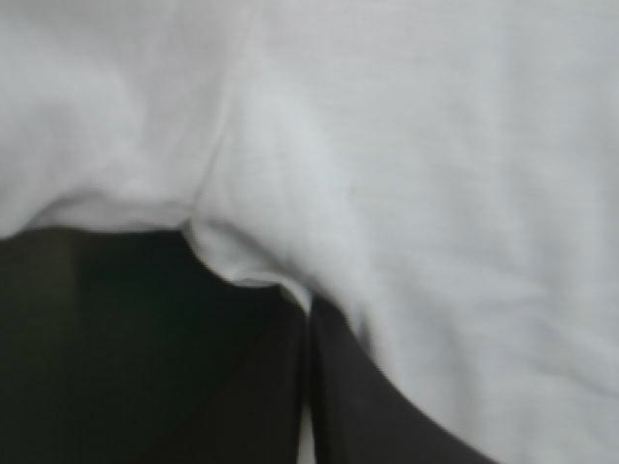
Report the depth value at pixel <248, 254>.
11.9 centimetres

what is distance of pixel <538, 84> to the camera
12.3 centimetres

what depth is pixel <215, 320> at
12.3 centimetres

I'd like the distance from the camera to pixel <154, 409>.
12.7 centimetres

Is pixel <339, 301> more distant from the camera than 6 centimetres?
Yes

